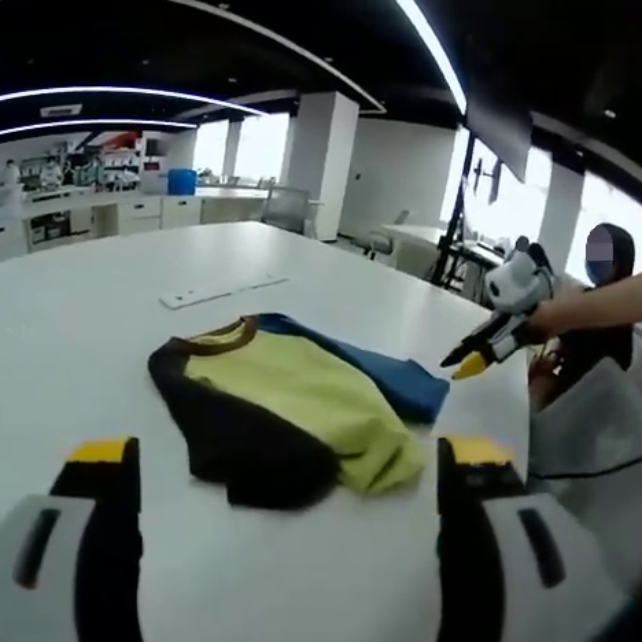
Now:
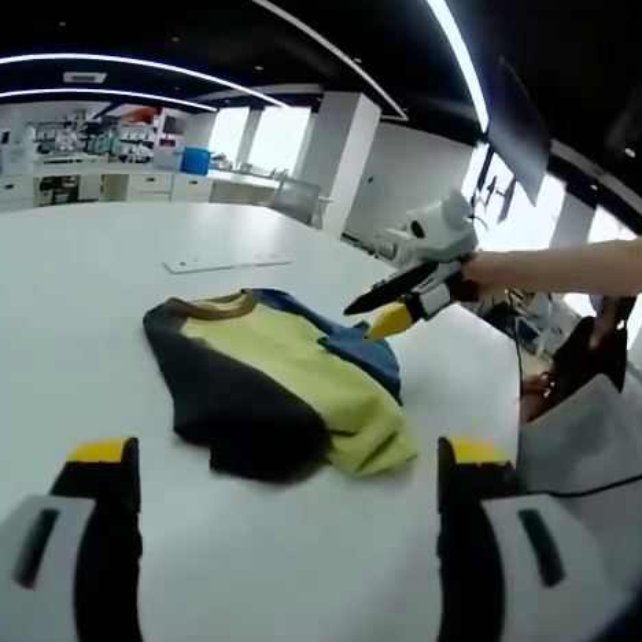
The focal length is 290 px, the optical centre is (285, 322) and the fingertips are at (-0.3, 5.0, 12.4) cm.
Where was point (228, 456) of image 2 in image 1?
[243, 490]
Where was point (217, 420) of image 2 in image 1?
[229, 458]
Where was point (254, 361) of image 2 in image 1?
[257, 395]
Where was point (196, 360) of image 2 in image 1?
[203, 401]
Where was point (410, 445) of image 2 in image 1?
[416, 458]
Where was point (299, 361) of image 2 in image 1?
[302, 388]
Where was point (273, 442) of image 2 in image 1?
[283, 474]
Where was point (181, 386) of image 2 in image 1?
[192, 429]
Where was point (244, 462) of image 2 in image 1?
[259, 495]
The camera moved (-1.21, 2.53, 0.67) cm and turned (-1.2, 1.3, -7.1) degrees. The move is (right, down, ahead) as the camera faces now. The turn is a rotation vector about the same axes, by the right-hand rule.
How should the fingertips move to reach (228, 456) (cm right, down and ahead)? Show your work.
In image 1: (243, 490)
Lens distortion: too large to triangulate
Depth by eye ≈ 19.9 cm
Right of the camera ≈ -4.4 cm
Down from the camera ≈ 10.1 cm
Offset = (right, down, depth) - fingertips = (-4.4, 10.1, 19.9) - (-0.3, 5.0, 12.4) = (-4.1, 5.1, 7.5) cm
Between the fingers? no
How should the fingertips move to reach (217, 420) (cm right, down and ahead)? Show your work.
In image 1: (229, 458)
Lens distortion: too large to triangulate
Depth by eye ≈ 20.5 cm
Right of the camera ≈ -5.1 cm
Down from the camera ≈ 7.4 cm
Offset = (right, down, depth) - fingertips = (-5.1, 7.4, 20.5) - (-0.3, 5.0, 12.4) = (-4.8, 2.4, 8.1) cm
Between the fingers? no
